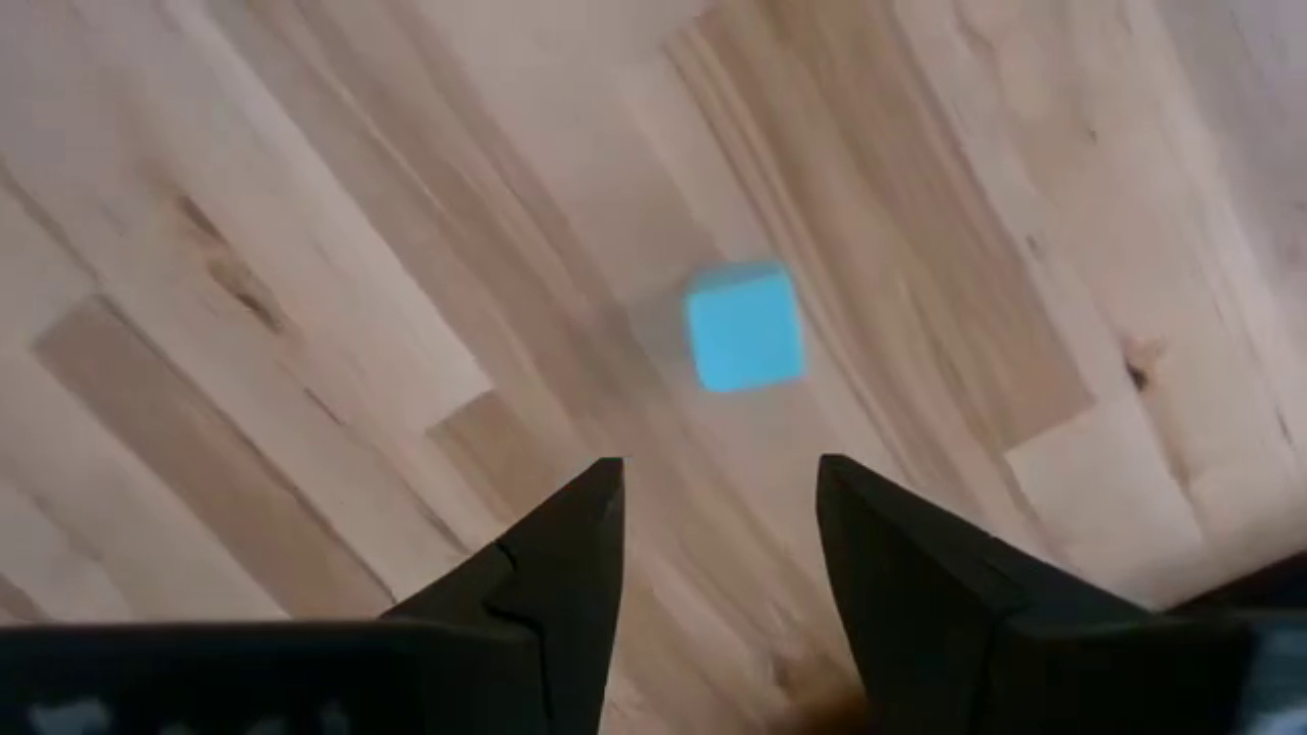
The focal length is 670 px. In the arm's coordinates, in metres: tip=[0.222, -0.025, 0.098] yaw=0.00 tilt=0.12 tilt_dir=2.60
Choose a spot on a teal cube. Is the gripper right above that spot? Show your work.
Teal cube: pixel (740, 329)
Spot straight below the gripper: (734, 351)
Offset right in the picture ~ 0.001 m
Offset up in the picture ~ 0.007 m
Picture right, in the arm's axes = (cos(yaw), sin(yaw)) = (cos(0.00), sin(0.00)) = (1.000, 0.000)
Picture up, in the arm's axes = (-sin(yaw), cos(yaw)) = (0.000, 1.000)
Move = offset right * picture right + offset up * picture up = 0.001 * (1.000, 0.000) + 0.007 * (0.000, 1.000) = (0.001, 0.007) m
Goal = tip + move = (0.222, -0.025) + (0.001, 0.007) = (0.223, -0.018) m
Length of the move = sqrt(0.001**2 + 0.007**2) = 0.007 m
Lined up (within 0.02 m)? 0.007 < 0.02, so yes
